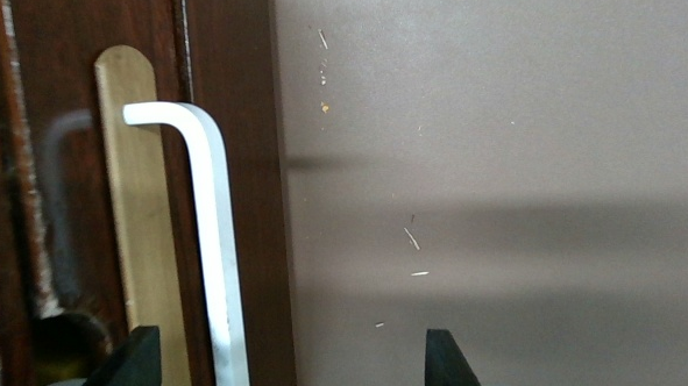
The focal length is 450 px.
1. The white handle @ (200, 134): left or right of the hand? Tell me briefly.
left
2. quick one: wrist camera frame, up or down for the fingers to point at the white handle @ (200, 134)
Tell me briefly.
Up.
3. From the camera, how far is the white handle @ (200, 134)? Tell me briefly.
6.0 inches.
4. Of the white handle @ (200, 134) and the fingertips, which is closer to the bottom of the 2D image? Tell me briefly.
The fingertips are closer to the bottom edge than the white handle @ (200, 134).
